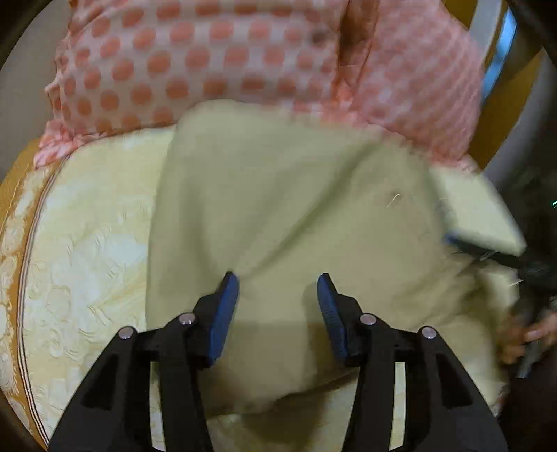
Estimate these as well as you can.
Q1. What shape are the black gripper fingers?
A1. They are long and narrow with rounded tips.

Q2. Which is closer to the camera if you compare the spot @ x=278, y=215 and the point at x=303, y=113? Answer in JSON.
A2. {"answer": "spot @ x=278, y=215"}

Q3. Which of the point at x=272, y=177 and the point at x=367, y=296 is at the front, depth-wise? Answer in JSON.
A3. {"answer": "point at x=367, y=296"}

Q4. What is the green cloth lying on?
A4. It is lying on a pale surface with a patterned border.

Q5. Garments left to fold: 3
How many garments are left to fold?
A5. There are 3 garments left to fold.

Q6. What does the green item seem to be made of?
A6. Fabric

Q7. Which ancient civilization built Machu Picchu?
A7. The Inca civilization built Machu Picchu.

